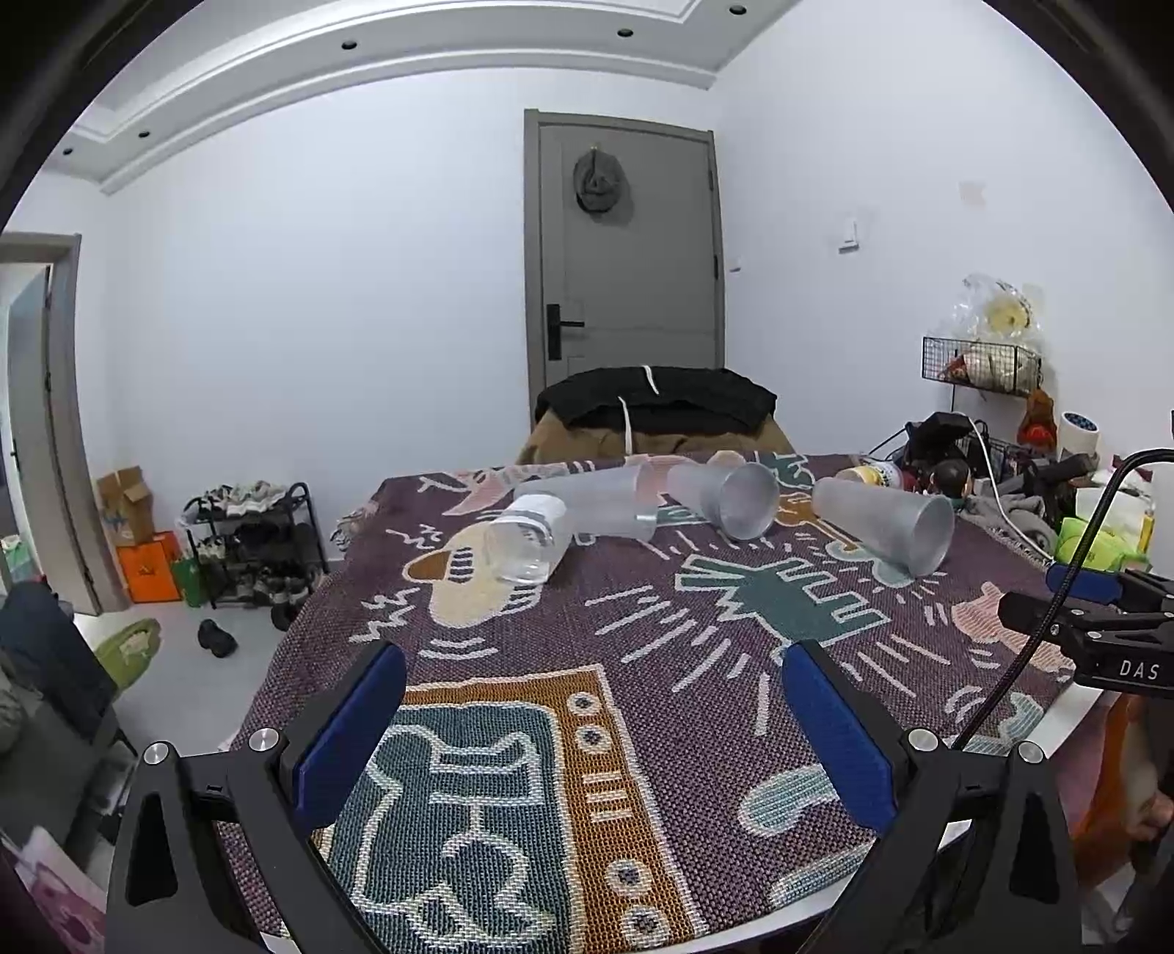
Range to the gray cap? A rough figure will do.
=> 58 in.
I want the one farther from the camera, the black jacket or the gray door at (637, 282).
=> The gray door.
